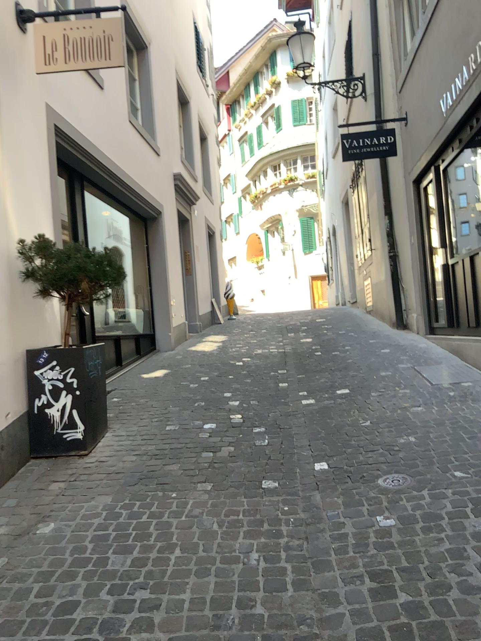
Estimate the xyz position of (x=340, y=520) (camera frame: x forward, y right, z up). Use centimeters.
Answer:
(256, 47, -96)

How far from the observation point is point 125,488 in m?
3.12

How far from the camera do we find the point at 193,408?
4738 mm

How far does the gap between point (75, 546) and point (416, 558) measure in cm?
152

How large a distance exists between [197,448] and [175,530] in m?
1.16

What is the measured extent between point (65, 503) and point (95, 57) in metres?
3.31

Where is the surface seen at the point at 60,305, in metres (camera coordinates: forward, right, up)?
(4.48, -1.51, 0.11)

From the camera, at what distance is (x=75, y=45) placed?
165 inches

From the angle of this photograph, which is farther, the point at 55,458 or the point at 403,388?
the point at 403,388

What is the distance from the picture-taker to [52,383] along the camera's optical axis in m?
3.74

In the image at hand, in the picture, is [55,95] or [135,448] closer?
[135,448]

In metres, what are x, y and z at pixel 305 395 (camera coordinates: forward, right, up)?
(4.87, 0.58, -0.70)

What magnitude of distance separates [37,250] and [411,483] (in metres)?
2.81

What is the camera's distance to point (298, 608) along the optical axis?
1.96m

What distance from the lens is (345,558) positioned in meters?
2.25

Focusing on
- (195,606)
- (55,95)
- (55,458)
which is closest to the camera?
(195,606)

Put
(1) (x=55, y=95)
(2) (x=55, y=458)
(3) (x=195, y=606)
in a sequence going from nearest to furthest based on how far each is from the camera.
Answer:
(3) (x=195, y=606) → (2) (x=55, y=458) → (1) (x=55, y=95)

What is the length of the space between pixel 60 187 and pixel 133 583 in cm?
376

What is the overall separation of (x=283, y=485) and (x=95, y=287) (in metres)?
1.98

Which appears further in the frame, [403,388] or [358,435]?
[403,388]

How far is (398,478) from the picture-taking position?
116 inches

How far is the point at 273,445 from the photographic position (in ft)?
12.1

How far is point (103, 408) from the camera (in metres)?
4.09
